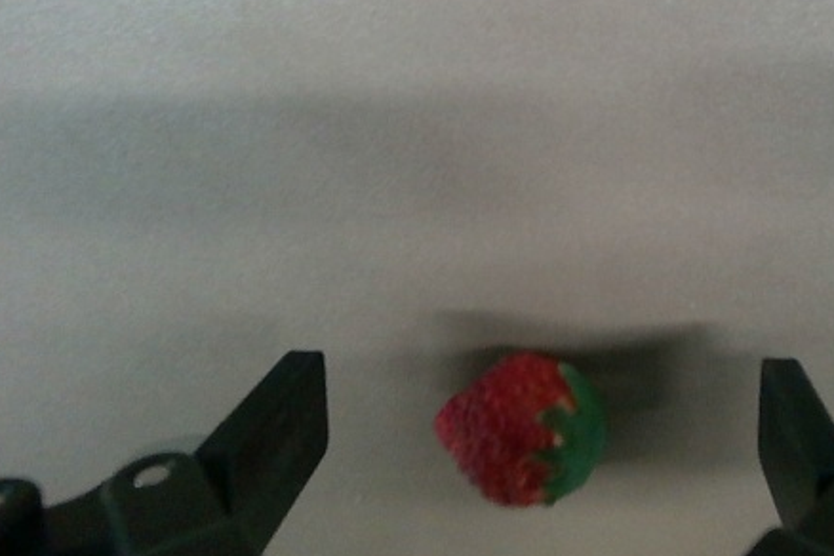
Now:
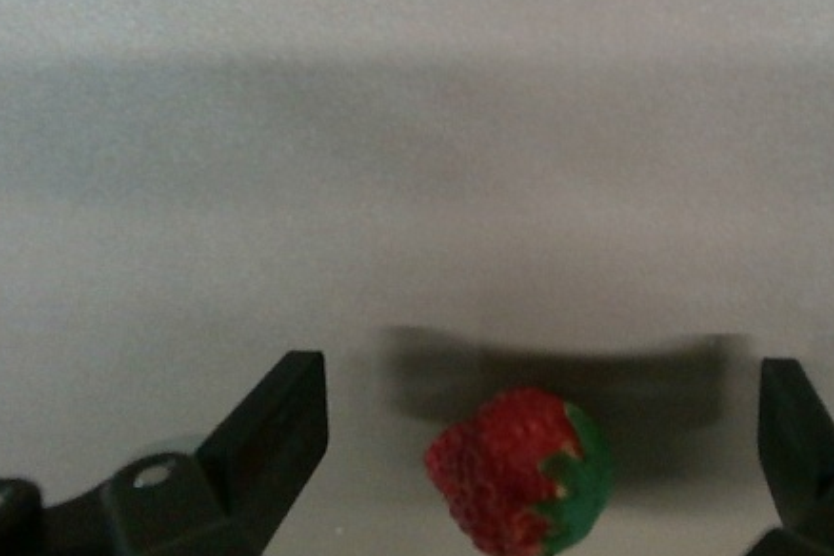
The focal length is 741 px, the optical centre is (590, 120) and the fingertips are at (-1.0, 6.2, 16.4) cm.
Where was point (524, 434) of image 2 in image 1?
[523, 392]
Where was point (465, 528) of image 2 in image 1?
[473, 478]
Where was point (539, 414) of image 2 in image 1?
[537, 374]
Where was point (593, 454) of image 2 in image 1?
[586, 406]
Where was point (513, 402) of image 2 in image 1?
[512, 366]
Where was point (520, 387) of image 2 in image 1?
[519, 354]
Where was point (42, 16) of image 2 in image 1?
[74, 36]
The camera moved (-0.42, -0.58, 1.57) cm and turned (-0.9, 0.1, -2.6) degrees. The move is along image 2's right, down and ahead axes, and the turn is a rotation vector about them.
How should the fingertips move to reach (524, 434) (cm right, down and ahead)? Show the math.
In image 1: (523, 392)
Lens distortion: small
Corrected for the turn = (523, 392) rotated by (0.9, -0.1, 2.6) degrees = (510, 376)
Disparity in y = 376 − 434 = -58 px
Pixels from centre = 376 − 120 = 256 px
Depth = (focal length × move down − pixels from centre × move ahead) / disparity = (741 × (-0.58) − 256 × 1.57) / (-58) = (-429.78 − 401.92) / (-58) = -831.7 / (-58) = 14.3 cm
Right of the camera = (x − centre x) × depth / focal length = (524 − 590) × 14.3 / 741 = -1.3 cm
Down from the camera = (y − centre y) × depth / focal length = (434 − 120) × 14.3 / 741 = 6.1 cm
Offset = (right, down, depth) − fingertips = (-1.3, 6.1, 14.3) − (-1.0, 6.2, 16.4) = (-0.3, -0.1, -2.1) cm
Between the fingers? yes
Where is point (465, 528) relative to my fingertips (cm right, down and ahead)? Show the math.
In image 1: (473, 478)
Lens distortion: small
Corrected for the turn = (473, 478) rotated by (0.9, -0.1, 2.6) degrees = (457, 458)
Disparity in y = 458 − 528 = -70 px
Pixels from centre = 458 − 120 = 338 px
Depth = (focal length × move down − pixels from centre × move ahead) / disparity = (741 × (-0.58) − 338 × 1.57) / (-70) = (-429.78 − 530.66) / (-70) = -960.44 / (-70) = 13.7 cm
Right of the camera = (x − centre x) × depth / focal length = (465 − 590) × 13.7 / 741 = -2.3 cm
Down from the camera = (y − centre y) × depth / focal length = (528 − 120) × 13.7 / 741 = 7.5 cm
Offset = (right, down, depth) − fingertips = (-2.3, 7.5, 13.7) − (-1.0, 6.2, 16.4) = (-1.3, 1.3, -2.7) cm
Between the fingers? maybe
